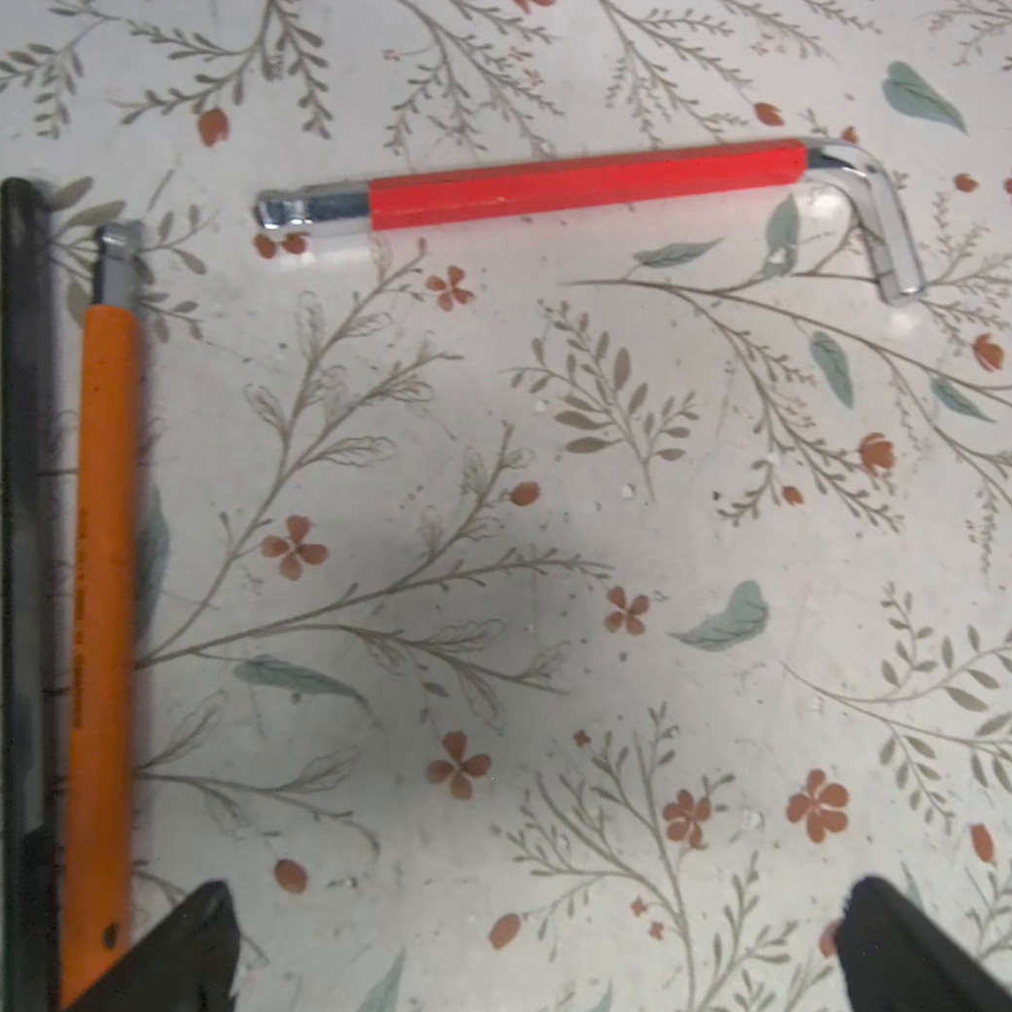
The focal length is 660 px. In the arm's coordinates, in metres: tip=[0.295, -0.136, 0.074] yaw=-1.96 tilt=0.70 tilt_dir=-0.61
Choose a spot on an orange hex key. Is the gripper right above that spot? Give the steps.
Orange hex key: pixel (104, 615)
Where the gripper would land: (485, 835)
Offset right in the image: about -0.083 m
Offset up in the image: about 0.046 m
Image right, in the arm's axes = (cos(yaw), sin(yaw)) = (cos(-1.96), sin(-1.96)) = (-0.379, -0.925)
Image up, in the arm's axes = (-sin(yaw), cos(yaw)) = (0.925, -0.379)
Move = offset right * image right + offset up * image up = -0.083 * (-0.379, -0.925) + 0.046 * (0.925, -0.379) = (0.074, 0.059) m
Goal = tip + move = (0.295, -0.136) + (0.074, 0.059) = (0.369, -0.077) m
Length of the move = sqrt(0.074^2 + 0.059^2) = 0.095 m
Lined up (within 0.02 m)? 0.095 >= 0.02, so no
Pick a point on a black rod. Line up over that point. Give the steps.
Black rod: pixel (23, 563)
Where the gripper would land: (485, 835)
Offset right in the image: about -0.101 m
Offset up in the image: about 0.057 m
Image right, in the arm's axes = (cos(yaw), sin(yaw)) = (cos(-1.96), sin(-1.96)) = (-0.379, -0.925)
Image up, in the arm's axes = (-sin(yaw), cos(yaw)) = (0.925, -0.379)
Move = offset right * image right + offset up * image up = -0.101 * (-0.379, -0.925) + 0.057 * (0.925, -0.379) = (0.091, 0.072) m
Goal = tip + move = (0.295, -0.136) + (0.091, 0.072) = (0.386, -0.064) m
Length of the move = sqrt(0.091^2 + 0.072^2) = 0.116 m
Already lined up (within 0.02 m)? 0.116 >= 0.02, so no
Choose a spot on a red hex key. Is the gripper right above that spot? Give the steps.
Red hex key: pixel (586, 181)
Where the gripper would land: (485, 835)
Offset right in the image: about 0.025 m
Offset up in the image: about 0.158 m
Image right, in the arm's axes = (cos(yaw), sin(yaw)) = (cos(-1.96), sin(-1.96)) = (-0.379, -0.925)
Image up, in the arm's axes = (-sin(yaw), cos(yaw)) = (0.925, -0.379)
Move = offset right * image right + offset up * image up = 0.025 * (-0.379, -0.925) + 0.158 * (0.925, -0.379) = (0.137, -0.083) m
Goal = tip + move = (0.295, -0.136) + (0.137, -0.083) = (0.432, -0.219) m
Length of the move = sqrt(0.137^2 + (-0.083)^2) = 0.160 m
Lined up (within 0.02 m)? 0.160 >= 0.02, so no
